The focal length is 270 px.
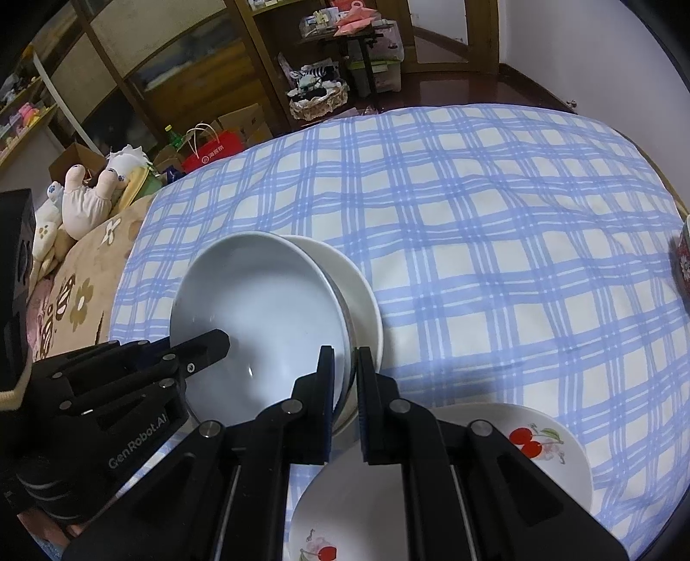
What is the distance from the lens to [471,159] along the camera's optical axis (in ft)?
0.786

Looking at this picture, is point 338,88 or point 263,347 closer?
point 263,347

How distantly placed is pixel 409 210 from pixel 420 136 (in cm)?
13.0

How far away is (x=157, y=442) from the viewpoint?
0.063 m

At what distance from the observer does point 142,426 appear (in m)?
0.058

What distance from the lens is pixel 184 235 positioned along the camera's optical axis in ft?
1.014

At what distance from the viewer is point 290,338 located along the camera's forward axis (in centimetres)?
15.6

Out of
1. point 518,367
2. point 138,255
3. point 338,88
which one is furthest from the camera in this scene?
point 338,88

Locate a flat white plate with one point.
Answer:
[556, 458]

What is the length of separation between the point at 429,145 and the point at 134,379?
1.088 feet

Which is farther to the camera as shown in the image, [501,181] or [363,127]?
[363,127]

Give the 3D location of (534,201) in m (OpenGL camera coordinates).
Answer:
(0.178, 0.079, -0.193)

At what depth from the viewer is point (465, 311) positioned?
170 millimetres

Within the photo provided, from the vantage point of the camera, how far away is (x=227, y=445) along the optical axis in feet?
0.209

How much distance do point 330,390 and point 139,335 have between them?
28.6 centimetres

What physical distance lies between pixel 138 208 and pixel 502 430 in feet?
2.050

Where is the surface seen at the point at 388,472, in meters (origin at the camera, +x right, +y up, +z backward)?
(0.025, -0.106, -0.124)

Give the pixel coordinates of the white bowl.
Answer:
[358, 302]

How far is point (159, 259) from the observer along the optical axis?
29.3cm
